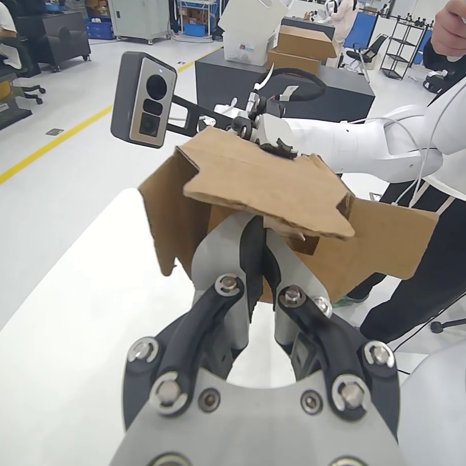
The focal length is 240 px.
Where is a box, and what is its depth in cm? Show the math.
Location: (300, 48)
Endpoints: (276, 46), (335, 55)
Span in the image = sqrt((335 - 276)^2 + (55 - 46)^2) = 60 px
Real span ≈ 23.7 cm
Depth = focal length * real span / span in the image = 240 * 23.7 / 60 = 94.8 cm
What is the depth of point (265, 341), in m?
0.47
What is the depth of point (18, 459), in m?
0.30
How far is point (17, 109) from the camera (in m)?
2.18
